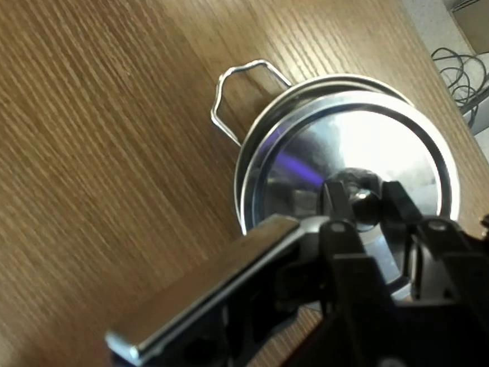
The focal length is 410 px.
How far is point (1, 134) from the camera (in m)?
0.187
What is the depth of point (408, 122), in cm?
18.1
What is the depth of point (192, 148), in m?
0.206
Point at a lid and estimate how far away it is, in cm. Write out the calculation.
Location: (357, 135)
Edge pixels: (248, 164), (450, 151)
Span in pixels = sqrt((450 - 248)**2 + (164 - 151)**2) = 202 px
True span ~ 9.0 cm
Depth = focal length * true span / span in pixels = 410 * 9.0 / 202 = 18.3 cm
